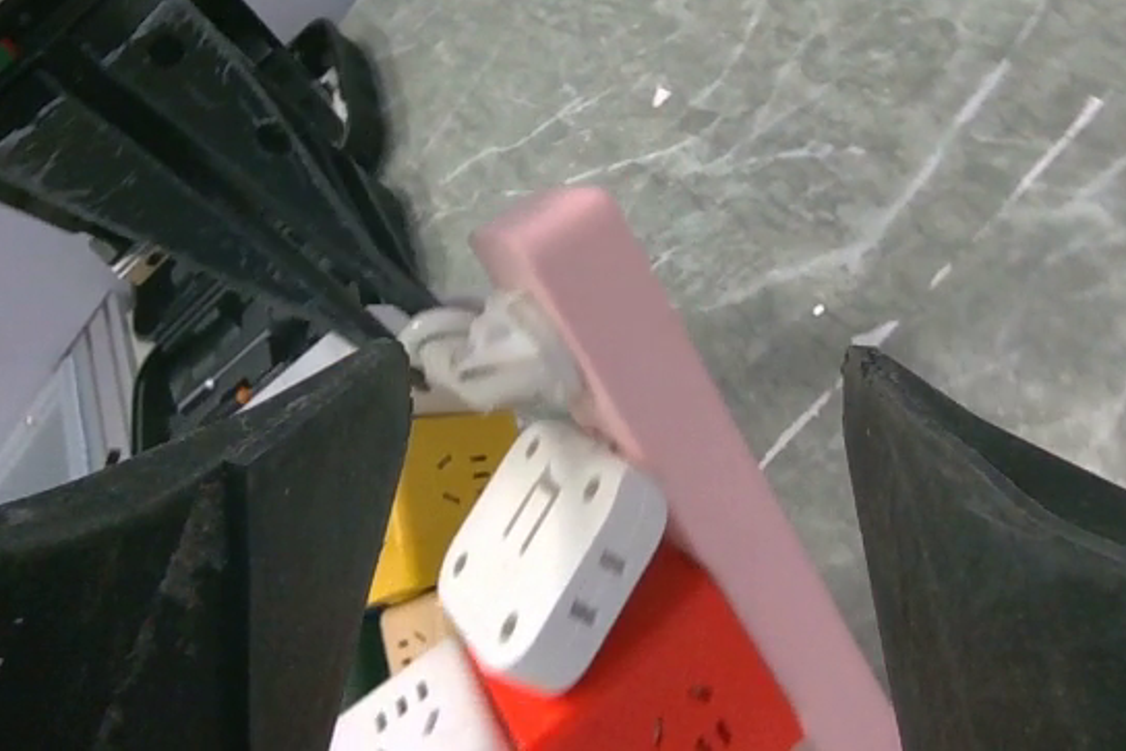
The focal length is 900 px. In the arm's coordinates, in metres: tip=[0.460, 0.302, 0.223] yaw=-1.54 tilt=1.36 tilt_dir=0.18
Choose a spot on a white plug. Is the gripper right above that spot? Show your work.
White plug: pixel (553, 549)
Going straight down, the gripper lands at: (995, 523)
Error right in the image ≈ -0.060 m
Error up in the image ≈ -0.019 m
Image right, in the arm's axes = (cos(yaw), sin(yaw)) = (cos(-1.54), sin(-1.54)) = (0.031, -1.000)
Image up, in the arm's axes = (-sin(yaw), cos(yaw)) = (1.000, 0.031)
Move = error right × image right + error up × image up = -0.060 × (0.031, -1.000) + (-0.019) × (1.000, 0.031) = (-0.021, 0.059) m
Target = tip + move = (0.460, 0.302) + (-0.021, 0.059) = (0.439, 0.361) m
Length of the move = √((-0.021)² + 0.059²) = 0.063 m
Lined up (within 0.02 m)? 0.063 ≥ 0.02, so no
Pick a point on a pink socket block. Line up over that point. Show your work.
Pink socket block: pixel (559, 253)
Going straight down, the gripper lands at: (995, 523)
Error right in the image ≈ -0.038 m
Error up in the image ≈ 0.041 m
Image right, in the arm's axes = (cos(yaw), sin(yaw)) = (cos(-1.54), sin(-1.54)) = (0.031, -1.000)
Image up, in the arm's axes = (-sin(yaw), cos(yaw)) = (1.000, 0.031)
Move = error right × image right + error up × image up = -0.038 × (0.031, -1.000) + 0.041 × (1.000, 0.031) = (0.040, 0.039) m
Target = tip + move = (0.460, 0.302) + (0.040, 0.039) = (0.500, 0.341) m
Length of the move = √(0.040² + 0.039²) = 0.056 m
Lined up before moving (within 0.02 m)? 0.056 ≥ 0.02, so no
